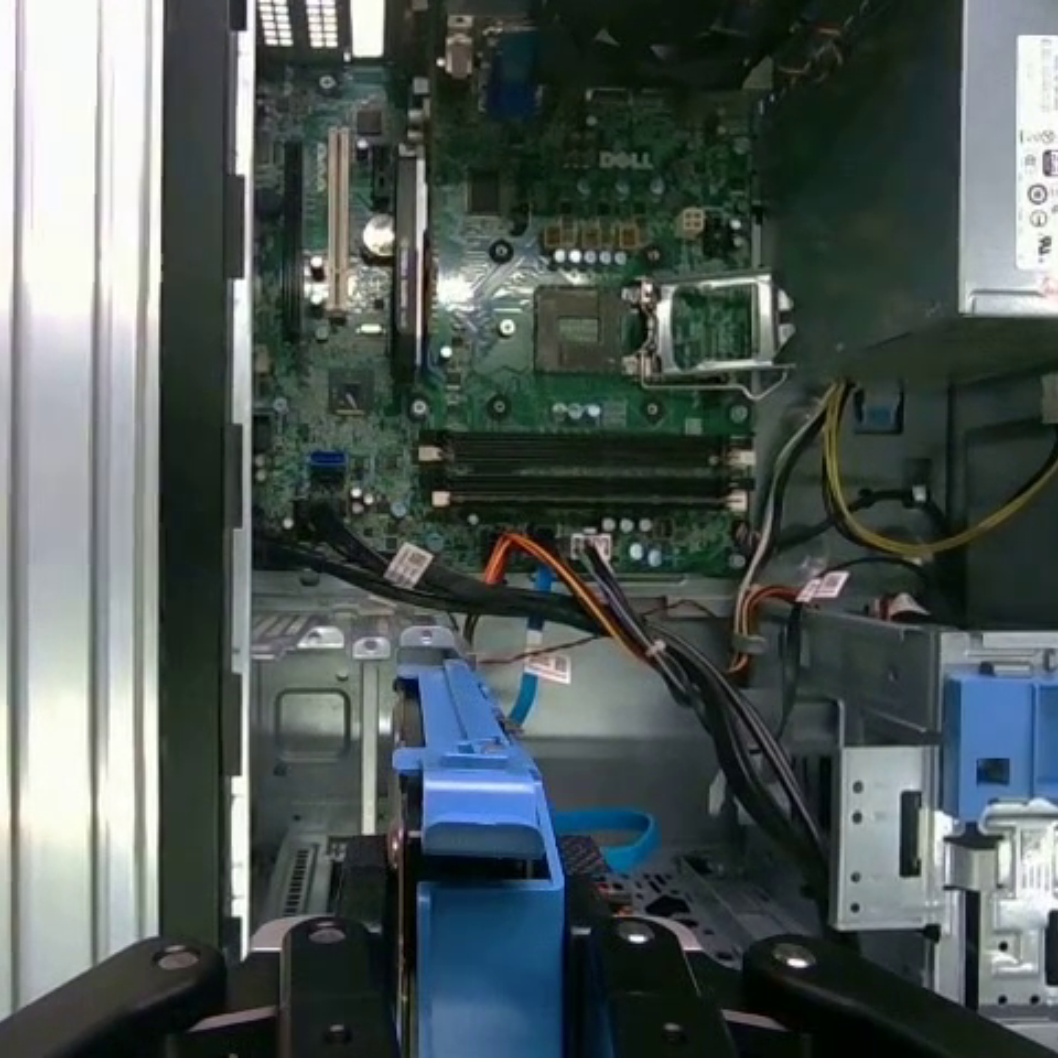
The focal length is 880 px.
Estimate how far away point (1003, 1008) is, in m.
0.295
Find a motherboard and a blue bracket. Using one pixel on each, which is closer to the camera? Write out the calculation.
Motherboard: pixel (510, 303), depth ~ 42.8 cm
Blue bracket: pixel (1023, 737), depth ~ 28.1 cm
Depths: 28.1 < 42.8
Closer: blue bracket
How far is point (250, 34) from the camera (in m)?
0.273
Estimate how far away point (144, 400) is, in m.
0.436
